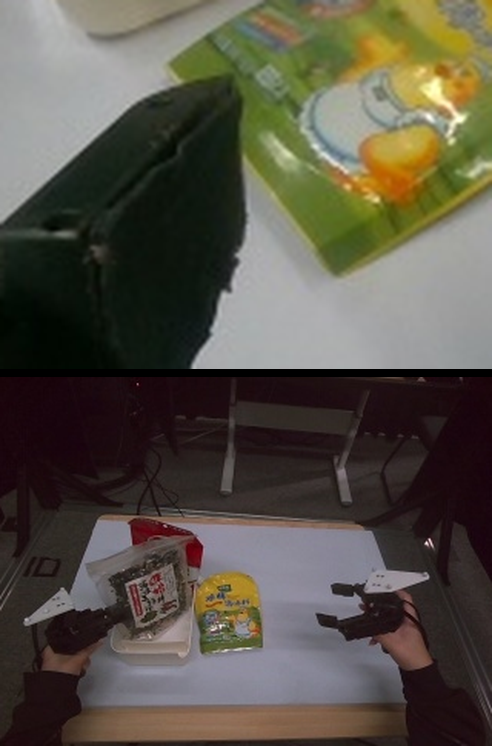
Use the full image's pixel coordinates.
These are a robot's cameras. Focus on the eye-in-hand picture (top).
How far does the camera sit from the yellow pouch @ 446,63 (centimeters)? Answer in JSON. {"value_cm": 30}
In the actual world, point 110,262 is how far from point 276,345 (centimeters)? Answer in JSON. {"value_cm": 21}
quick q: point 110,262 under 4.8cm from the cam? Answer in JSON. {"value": false}
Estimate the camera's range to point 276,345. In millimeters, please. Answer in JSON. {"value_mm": 277}
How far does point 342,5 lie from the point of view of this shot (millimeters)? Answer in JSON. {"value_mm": 332}
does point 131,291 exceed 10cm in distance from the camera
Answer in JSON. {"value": false}
